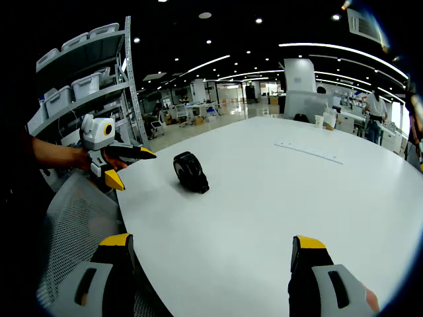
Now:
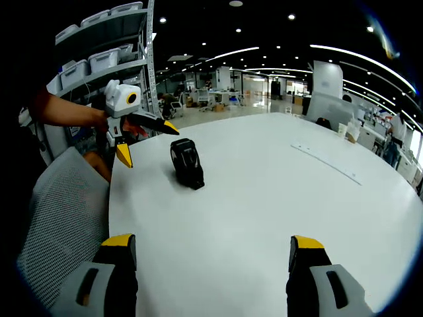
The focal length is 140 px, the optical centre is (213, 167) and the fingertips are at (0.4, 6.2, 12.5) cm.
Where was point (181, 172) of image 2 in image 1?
[188, 180]
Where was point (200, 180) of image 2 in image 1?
[205, 184]
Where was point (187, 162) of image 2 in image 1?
[193, 171]
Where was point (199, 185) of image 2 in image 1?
[205, 189]
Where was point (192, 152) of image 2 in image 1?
[195, 162]
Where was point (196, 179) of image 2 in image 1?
[202, 184]
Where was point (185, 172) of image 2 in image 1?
[191, 180]
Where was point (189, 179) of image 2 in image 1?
[196, 186]
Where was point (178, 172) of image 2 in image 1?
[183, 182]
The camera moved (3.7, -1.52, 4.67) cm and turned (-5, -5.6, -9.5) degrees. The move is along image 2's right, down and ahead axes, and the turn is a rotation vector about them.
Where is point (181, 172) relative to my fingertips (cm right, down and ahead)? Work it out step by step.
Same point in image 1: (188, 180)
Lens distortion: small
Without the rotation = (188, 180) rotated by (5, 5.6, 9.5) degrees = (201, 165)
Shift in x = 201 − 181 = 20 px
Pixels from centre = 201 − 213 = -12 px
Depth = (focal length × move right − pixels from centre × move ahead) ÷ shift = (140 × 3.7 − (-12) × 4.67) ÷ 20 = (518 − (-56.04)) ÷ 20 = 574.04 ÷ 20 = 28.7 cm
Right of the camera = (x − centre x) × depth ÷ focal length = (181 − 213) × 28.7 ÷ 140 = -6.6 cm
Down from the camera = (y − centre y) × depth ÷ focal length = (172 − 167) × 28.7 ÷ 140 = 1.0 cm
From the fingertips = (right, down, depth) − fingertips = (-6.6, 1.0, 28.7) − (0.4, 6.2, 12.5) = (-7.0, -5.2, 16.2) cm
Between the fingers? no
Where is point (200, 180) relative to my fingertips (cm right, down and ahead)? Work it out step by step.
Same point in image 1: (205, 184)
Lens distortion: small
Without the rotation = (205, 184) rotated by (5, 5.6, 9.5) degrees = (217, 171)
Shift in x = 217 − 200 = 17 px
Pixels from centre = 217 − 213 = 4 px
Depth = (focal length × move right − pixels from centre × move ahead) ÷ shift = (140 × 3.7 − 4 × 4.67) ÷ 17 = (518 − 18.68) ÷ 17 = 499.32 ÷ 17 = 29.4 cm
Right of the camera ≈ -2.6 cm
Down from the camera ≈ 2.6 cm
From the fingertips = (right, down, depth) − fingertips = (-2.6, 2.6, 29.4) − (0.4, 6.2, 12.5) = (-3.0, -3.6, 16.9) cm
Between the fingers? no
